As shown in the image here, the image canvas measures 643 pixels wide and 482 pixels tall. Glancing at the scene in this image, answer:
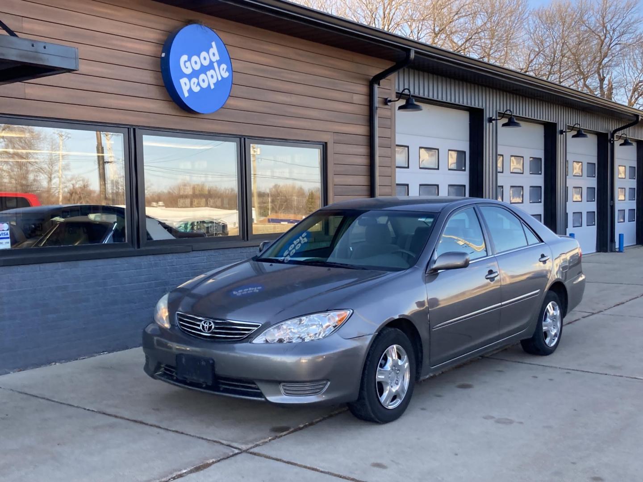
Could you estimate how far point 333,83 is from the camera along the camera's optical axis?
363 inches

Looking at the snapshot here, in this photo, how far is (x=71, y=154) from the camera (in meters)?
6.43

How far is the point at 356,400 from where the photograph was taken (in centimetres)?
438

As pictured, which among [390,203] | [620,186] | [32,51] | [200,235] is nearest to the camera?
[32,51]

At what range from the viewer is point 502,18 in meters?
28.6

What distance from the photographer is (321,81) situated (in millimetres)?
9031

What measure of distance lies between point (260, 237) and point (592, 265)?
906cm

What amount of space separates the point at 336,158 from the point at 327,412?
5.09m

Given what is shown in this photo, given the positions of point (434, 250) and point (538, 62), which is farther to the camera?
point (538, 62)

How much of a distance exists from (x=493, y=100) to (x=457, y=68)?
225cm

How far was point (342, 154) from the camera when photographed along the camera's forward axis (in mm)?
9445

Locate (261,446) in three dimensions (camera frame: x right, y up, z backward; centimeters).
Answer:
(-38, -129, -421)

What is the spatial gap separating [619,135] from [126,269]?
15420 mm

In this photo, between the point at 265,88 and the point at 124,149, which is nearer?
the point at 124,149

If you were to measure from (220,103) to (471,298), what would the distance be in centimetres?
386

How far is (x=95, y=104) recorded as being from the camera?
21.5ft

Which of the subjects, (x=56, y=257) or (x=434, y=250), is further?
(x=56, y=257)

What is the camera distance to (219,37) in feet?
24.9

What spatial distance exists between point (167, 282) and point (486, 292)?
347cm

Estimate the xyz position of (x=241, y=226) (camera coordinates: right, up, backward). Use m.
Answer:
(-0.98, 0.18, -8.20)

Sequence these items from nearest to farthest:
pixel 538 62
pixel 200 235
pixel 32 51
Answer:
pixel 32 51, pixel 200 235, pixel 538 62

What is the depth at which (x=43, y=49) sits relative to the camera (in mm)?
4945

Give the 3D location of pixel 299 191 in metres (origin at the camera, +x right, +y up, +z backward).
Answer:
(-0.29, 0.67, -9.01)
